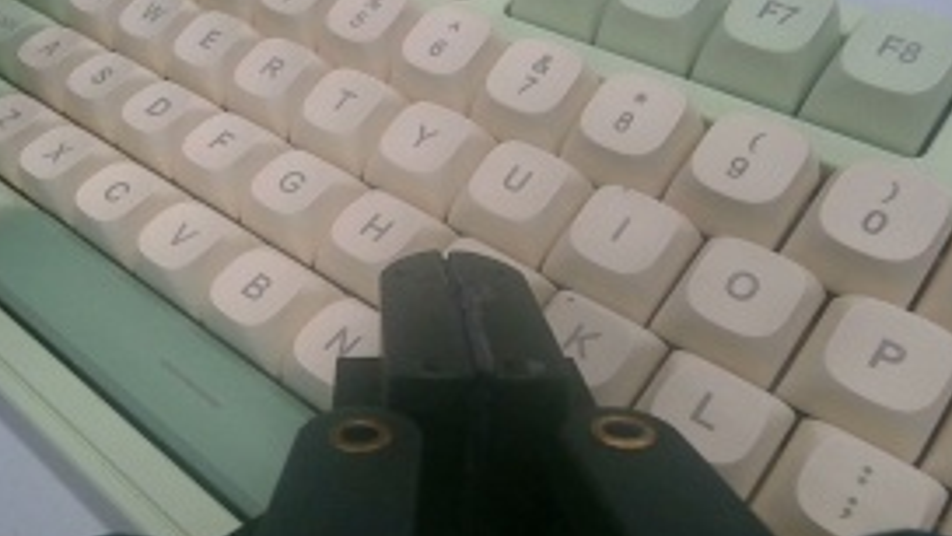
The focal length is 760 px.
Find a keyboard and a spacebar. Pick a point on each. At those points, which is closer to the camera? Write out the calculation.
Keyboard: at (246, 99), depth ~ 14.5 cm
Spacebar: at (218, 418), depth ~ 11.1 cm
Depths: 11.1 < 14.5
Closer to the camera: spacebar
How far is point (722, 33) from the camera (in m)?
0.122
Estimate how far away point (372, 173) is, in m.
0.131
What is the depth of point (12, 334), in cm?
13.4
